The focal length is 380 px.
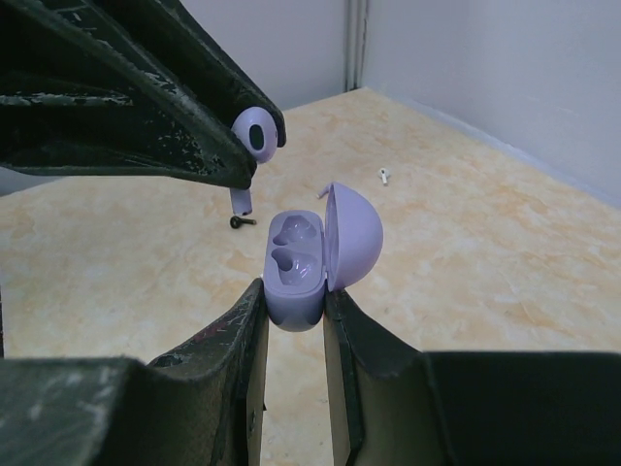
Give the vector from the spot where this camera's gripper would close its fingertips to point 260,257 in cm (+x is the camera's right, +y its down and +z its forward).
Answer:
(-5.5, 0.5, 30.0)

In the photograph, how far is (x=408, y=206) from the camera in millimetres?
515

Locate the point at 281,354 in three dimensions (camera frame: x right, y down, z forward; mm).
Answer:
(-27, 111, 355)

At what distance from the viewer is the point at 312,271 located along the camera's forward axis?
123 millimetres

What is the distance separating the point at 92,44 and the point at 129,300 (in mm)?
372

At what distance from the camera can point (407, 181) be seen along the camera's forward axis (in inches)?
22.04

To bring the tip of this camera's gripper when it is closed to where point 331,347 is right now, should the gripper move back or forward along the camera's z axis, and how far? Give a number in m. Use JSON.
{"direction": "back", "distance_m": 0.040}

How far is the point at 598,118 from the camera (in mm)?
497

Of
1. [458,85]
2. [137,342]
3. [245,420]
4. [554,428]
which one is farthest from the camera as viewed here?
[458,85]

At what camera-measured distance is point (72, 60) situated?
0.302ft

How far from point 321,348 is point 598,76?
48.6 cm

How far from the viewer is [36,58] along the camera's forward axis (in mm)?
95

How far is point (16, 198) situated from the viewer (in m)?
0.552

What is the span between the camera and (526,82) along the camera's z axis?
22.02 inches

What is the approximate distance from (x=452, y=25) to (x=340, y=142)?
266 mm

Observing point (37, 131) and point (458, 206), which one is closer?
point (37, 131)

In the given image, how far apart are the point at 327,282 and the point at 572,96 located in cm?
56.3

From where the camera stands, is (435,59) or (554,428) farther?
(435,59)

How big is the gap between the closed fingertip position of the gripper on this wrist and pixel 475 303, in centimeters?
30.4

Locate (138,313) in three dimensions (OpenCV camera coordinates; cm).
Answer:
(-17.9, 8.0, 39.4)

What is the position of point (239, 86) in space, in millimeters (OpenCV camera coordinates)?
(-20, -42, 107)

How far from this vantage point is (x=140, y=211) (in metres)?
0.523

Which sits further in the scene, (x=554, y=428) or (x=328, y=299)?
(x=328, y=299)

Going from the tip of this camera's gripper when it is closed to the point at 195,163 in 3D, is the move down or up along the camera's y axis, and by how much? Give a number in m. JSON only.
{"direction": "up", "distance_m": 0.040}

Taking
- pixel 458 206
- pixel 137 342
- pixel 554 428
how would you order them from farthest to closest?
pixel 458 206 → pixel 137 342 → pixel 554 428

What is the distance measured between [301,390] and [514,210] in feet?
1.217

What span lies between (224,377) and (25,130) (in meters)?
0.102
